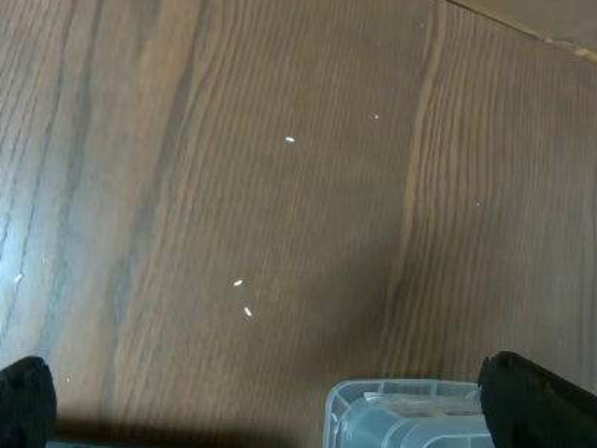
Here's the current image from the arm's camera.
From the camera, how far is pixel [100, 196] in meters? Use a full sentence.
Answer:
Along the camera's viewing axis, pixel [100, 196] is 0.31 meters out.
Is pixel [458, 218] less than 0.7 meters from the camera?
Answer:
yes
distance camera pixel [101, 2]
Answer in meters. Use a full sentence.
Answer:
The camera sees pixel [101, 2] at a depth of 0.32 meters.
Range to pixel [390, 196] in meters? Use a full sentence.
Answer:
The picture puts pixel [390, 196] at a depth of 0.38 meters.
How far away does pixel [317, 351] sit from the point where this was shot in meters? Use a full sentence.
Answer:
The picture puts pixel [317, 351] at a depth of 0.35 meters.
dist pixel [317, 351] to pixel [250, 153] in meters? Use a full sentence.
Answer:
The distance of pixel [317, 351] from pixel [250, 153] is about 0.15 meters.
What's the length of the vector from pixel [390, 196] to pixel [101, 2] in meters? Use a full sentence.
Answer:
The real-world distance between pixel [390, 196] and pixel [101, 2] is approximately 0.25 meters.
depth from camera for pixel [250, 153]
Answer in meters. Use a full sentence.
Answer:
Pixel [250, 153] has a depth from the camera of 0.34 meters.
